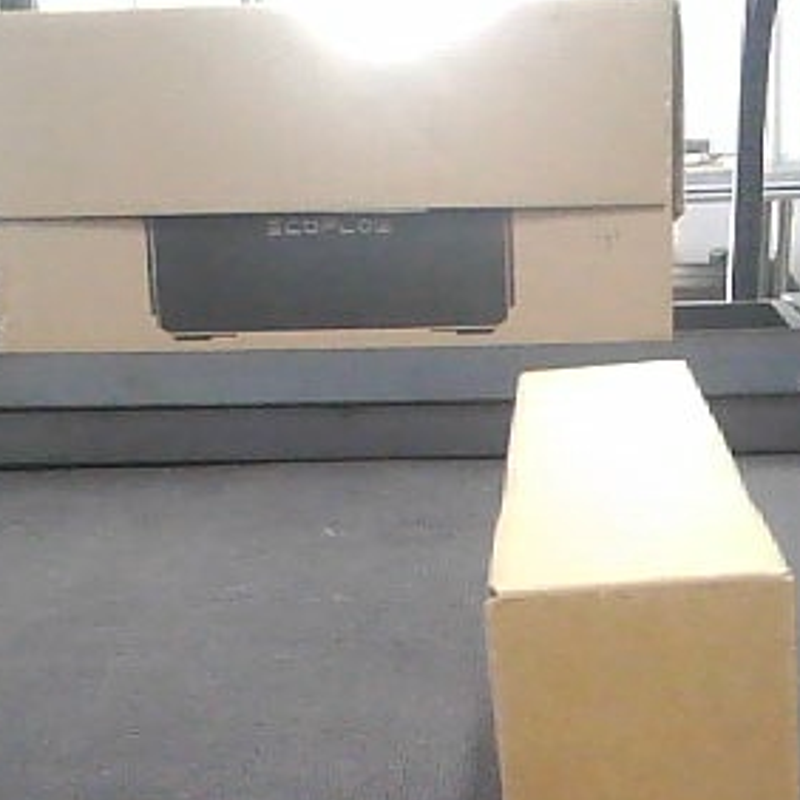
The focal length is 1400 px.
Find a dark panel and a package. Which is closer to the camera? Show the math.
Dark panel: pixel (333, 276), depth: about 97.9 cm
Package: pixel (648, 676), depth: about 23.5 cm
Comparison: 23.5 < 97.9
Closer: package
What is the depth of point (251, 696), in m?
0.593
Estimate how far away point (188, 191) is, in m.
0.968
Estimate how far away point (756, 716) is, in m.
0.238
